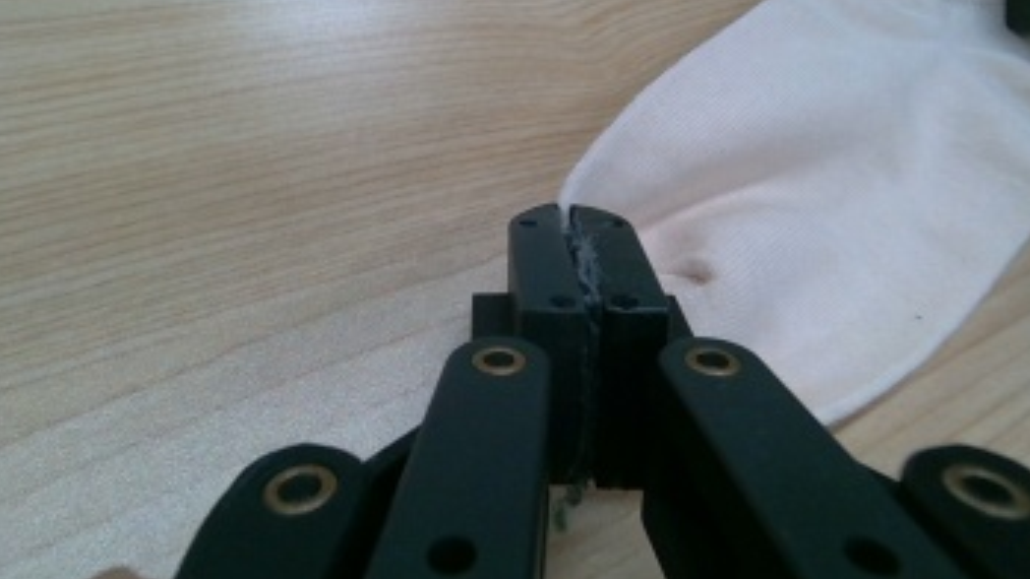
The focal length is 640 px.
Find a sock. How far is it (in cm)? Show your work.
Position in the image: (842, 160)
Edge pixels: (742, 18), (997, 277)
Apparent span = √((997 - 742)² + (277 - 18)²) = 363 px
Physical span ≈ 8.2 cm
Distance = focal length · physical span / apparent span = 640 · 8.2 / 363 = 14.5 cm
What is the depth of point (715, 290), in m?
0.105
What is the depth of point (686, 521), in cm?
6.9
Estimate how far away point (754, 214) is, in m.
0.120
